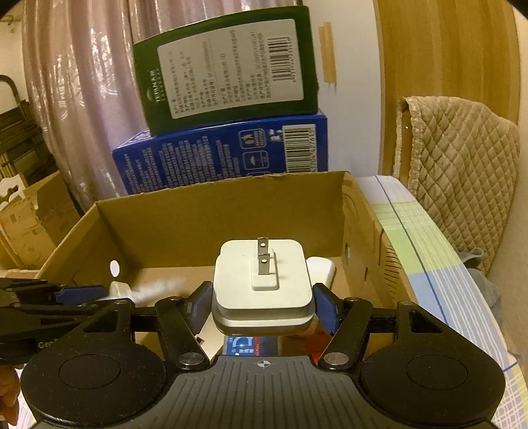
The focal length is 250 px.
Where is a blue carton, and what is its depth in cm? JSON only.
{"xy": [286, 143], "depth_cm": 26.5}
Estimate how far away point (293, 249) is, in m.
0.146
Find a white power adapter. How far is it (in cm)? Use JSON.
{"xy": [263, 294], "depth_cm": 12.1}
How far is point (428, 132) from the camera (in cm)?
37.8
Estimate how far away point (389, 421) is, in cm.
3.3
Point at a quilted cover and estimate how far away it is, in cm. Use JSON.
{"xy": [464, 151], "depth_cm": 38.6}
